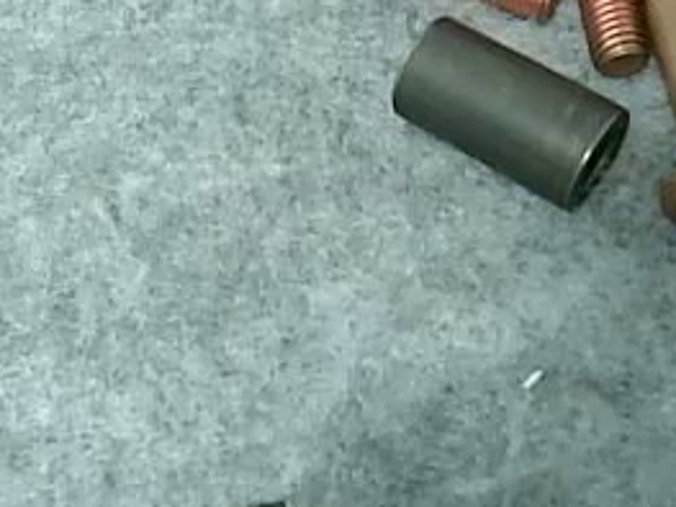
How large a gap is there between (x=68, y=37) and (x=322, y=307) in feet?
0.24

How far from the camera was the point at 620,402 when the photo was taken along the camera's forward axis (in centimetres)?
17.2

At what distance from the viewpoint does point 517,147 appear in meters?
0.18

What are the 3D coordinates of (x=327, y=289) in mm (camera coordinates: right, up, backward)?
(-2, -6, -187)

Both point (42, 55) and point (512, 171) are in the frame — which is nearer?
point (512, 171)

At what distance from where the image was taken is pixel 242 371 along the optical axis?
18.2cm

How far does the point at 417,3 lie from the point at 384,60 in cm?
1.3

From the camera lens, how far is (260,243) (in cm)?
19.2

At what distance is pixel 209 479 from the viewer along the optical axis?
0.17 meters

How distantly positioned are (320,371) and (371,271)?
19 mm

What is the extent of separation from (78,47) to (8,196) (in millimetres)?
32

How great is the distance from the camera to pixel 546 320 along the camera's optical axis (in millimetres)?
180

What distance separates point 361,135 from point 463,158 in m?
0.02

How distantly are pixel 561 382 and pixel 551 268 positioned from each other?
0.02 m

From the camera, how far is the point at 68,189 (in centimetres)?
20.1

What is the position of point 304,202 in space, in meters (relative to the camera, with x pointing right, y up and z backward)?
(-0.006, 0.009, -0.194)

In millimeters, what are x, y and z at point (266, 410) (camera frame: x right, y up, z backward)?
(-11, -24, -178)

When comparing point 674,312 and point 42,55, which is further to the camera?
point 42,55

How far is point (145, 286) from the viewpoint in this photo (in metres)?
0.19

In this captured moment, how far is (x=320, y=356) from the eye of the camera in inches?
7.14

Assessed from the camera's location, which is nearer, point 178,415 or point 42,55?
point 178,415
